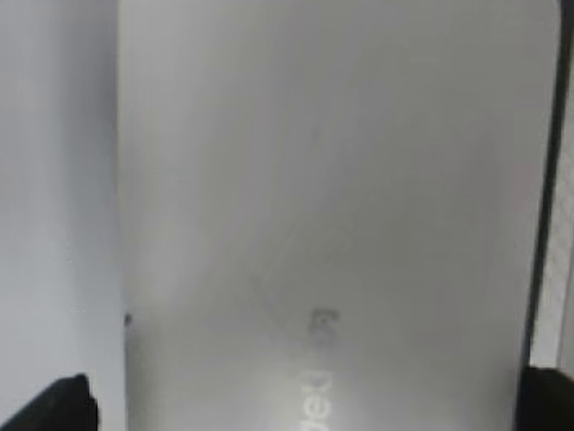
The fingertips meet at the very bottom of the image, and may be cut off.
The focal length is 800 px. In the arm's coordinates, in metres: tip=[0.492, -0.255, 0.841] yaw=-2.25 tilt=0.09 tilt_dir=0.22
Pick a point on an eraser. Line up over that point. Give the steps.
Eraser: pixel (332, 291)
Spot straight below the gripper: (304, 396)
Gap right in the picture ≈ 0.003 m
Gap up in the picture ≈ 0.018 m
Picture right, in the arm's axes = (cos(yaw), sin(yaw)) = (cos(-2.25), sin(-2.25)) = (-0.628, -0.778)
Picture up, in the arm's axes = (-sin(yaw), cos(yaw)) = (0.778, -0.628)
Move = gap right × picture right + gap up × picture up = 0.003 × (-0.628, -0.778) + 0.018 × (0.778, -0.628) = (0.012, -0.014) m
New position = tip + move = (0.492, -0.255) + (0.012, -0.014) = (0.504, -0.269) m
Length of the move = √(0.012² + (-0.014)²) = 0.018 m
Lined up already (within 0.02 m)? 0.018 < 0.02, so yes
